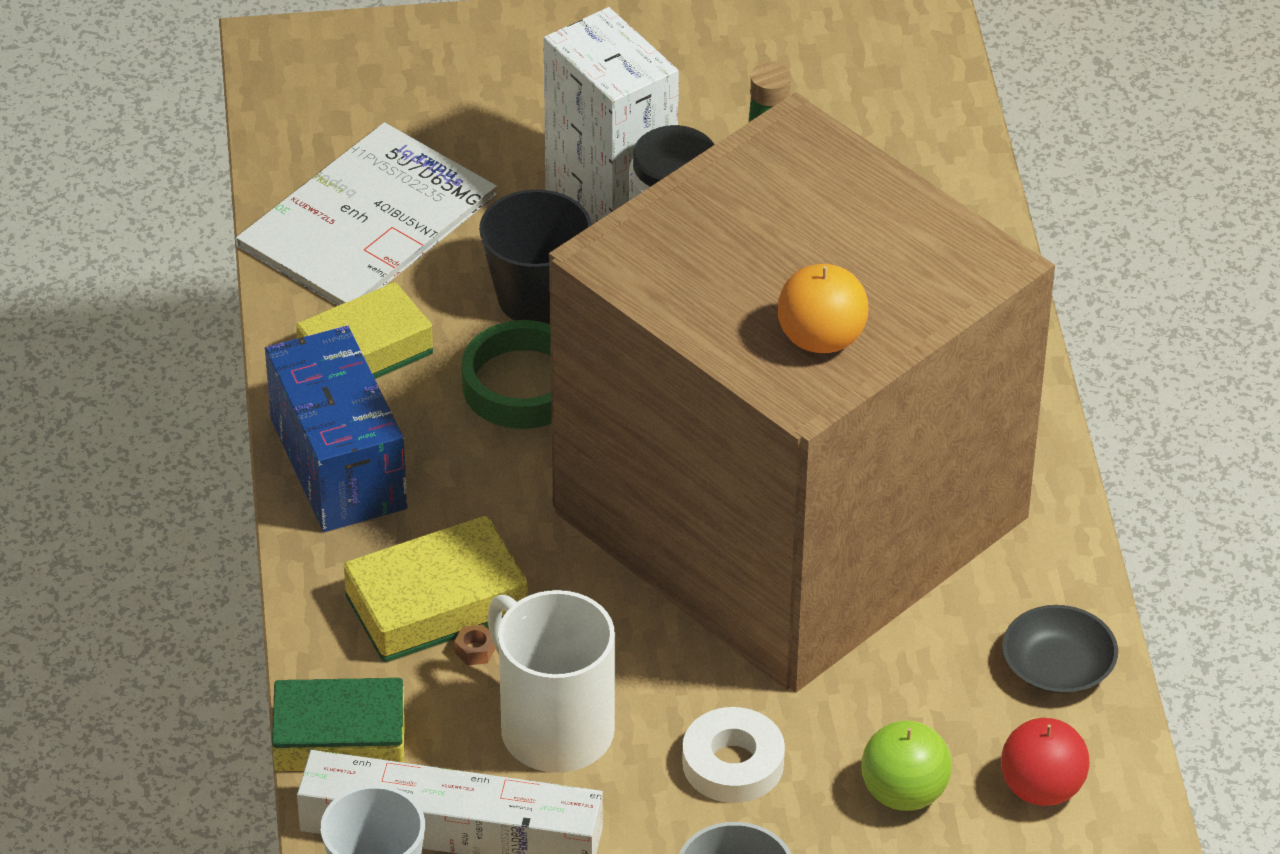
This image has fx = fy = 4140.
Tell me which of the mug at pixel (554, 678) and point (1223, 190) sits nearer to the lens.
Pretty sure it's the mug at pixel (554, 678).
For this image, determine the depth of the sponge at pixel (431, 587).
It's roughly 298 cm from the lens.
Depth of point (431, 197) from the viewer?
331 cm from the camera.
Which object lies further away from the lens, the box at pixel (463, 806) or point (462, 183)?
Probably point (462, 183).
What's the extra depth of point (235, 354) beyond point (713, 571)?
The gap is 124 cm.
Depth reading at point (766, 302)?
I'd estimate 287 cm.
